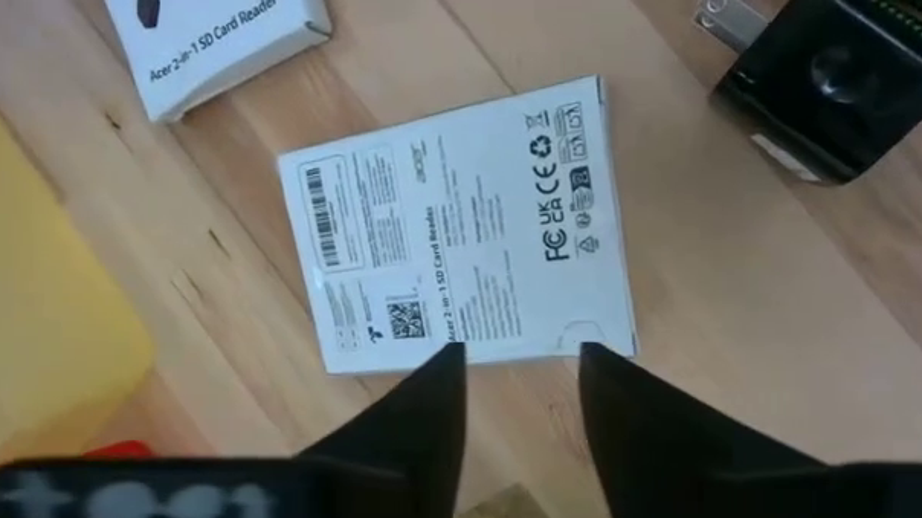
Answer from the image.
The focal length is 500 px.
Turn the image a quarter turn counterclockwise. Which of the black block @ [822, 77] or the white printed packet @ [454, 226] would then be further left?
the black block
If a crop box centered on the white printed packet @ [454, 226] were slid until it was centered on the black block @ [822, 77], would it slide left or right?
right
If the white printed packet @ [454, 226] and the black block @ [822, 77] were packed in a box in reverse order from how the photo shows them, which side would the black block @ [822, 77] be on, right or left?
left
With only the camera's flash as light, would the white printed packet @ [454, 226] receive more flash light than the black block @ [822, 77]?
no
